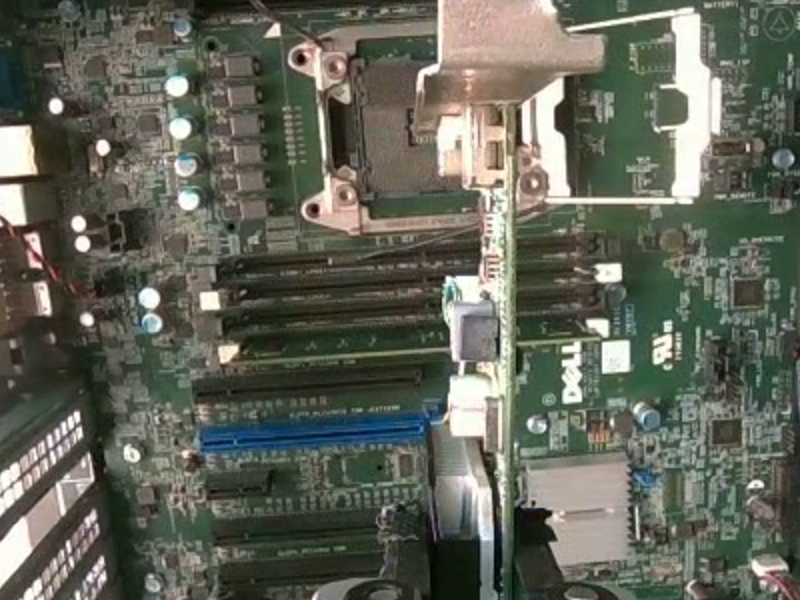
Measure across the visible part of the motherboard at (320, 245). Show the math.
True size ≈ 30.0 cm
Edge pixels: (9, 259), (799, 226)
Size in pixels = √((799 − 9)² + (259 − 226)²) = 791 px
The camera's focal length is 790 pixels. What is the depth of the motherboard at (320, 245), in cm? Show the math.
Depth = focal length × true size ÷ size in pixels = 790 × 30.0 ÷ 791 = 30.0 cm
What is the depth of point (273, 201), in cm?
29.9
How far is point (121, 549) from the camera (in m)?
0.33
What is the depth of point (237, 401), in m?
0.31
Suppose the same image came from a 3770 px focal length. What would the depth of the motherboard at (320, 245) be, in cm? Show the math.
Depth = focal length × true size ÷ size in pixels = 3770 × 30.0 ÷ 791 = 143.0 cm
